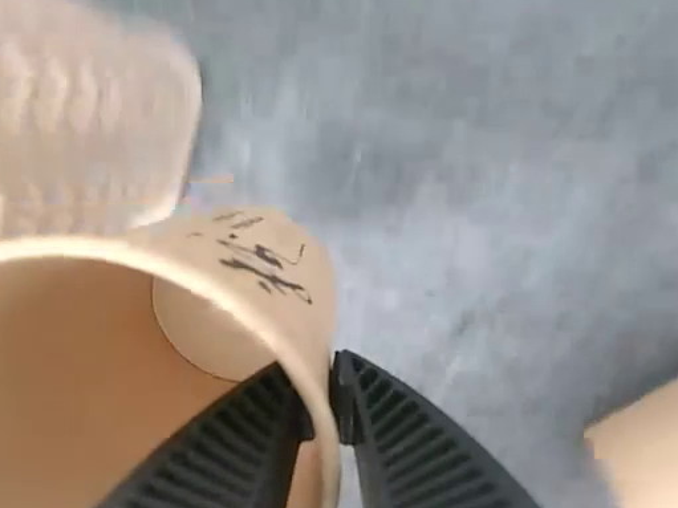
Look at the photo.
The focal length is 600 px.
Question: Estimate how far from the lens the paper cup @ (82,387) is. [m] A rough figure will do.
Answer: 0.16 meters, roughly.

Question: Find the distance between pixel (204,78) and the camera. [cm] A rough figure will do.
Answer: Approximately 24 centimeters.

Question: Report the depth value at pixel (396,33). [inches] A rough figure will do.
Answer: About 9 inches from the camera.

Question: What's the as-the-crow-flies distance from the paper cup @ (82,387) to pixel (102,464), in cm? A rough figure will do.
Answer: About 2 centimeters apart.

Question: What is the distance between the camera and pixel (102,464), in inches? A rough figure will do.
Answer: About 6 inches.

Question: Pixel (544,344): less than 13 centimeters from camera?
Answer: no

